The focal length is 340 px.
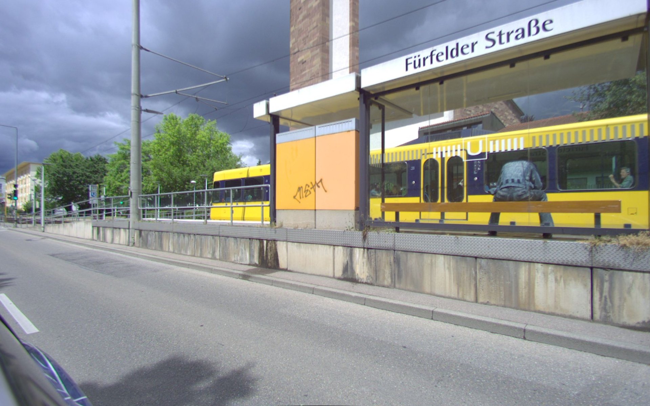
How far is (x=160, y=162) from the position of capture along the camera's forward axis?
120 ft

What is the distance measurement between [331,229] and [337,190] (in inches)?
26.6

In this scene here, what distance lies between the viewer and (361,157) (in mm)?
5848

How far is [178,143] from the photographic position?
3827 cm

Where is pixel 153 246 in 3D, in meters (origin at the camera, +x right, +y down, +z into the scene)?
(-5.26, 1.38, 10.66)

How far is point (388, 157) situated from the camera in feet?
17.8

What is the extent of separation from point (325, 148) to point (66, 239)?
15.6m

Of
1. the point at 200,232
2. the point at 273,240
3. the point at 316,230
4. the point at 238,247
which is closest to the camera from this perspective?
the point at 316,230

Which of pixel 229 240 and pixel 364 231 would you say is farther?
pixel 229 240

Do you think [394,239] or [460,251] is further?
[394,239]

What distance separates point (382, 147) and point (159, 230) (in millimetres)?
7560

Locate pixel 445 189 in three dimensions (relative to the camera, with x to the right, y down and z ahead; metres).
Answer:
(3.80, -0.35, 10.20)

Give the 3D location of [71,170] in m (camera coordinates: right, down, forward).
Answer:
(-45.76, -5.59, 62.33)

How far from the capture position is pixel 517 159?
4704 millimetres

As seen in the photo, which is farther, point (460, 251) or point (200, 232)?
point (200, 232)

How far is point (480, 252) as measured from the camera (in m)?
4.39

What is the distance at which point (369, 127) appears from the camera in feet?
19.2

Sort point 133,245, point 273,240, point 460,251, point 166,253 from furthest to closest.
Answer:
point 133,245 > point 166,253 > point 273,240 > point 460,251

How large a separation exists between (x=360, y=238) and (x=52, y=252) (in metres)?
11.8

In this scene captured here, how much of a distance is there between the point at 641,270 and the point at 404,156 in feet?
9.90

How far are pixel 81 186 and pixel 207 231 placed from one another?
227ft

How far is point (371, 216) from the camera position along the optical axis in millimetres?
5673

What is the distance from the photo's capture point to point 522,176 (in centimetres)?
442
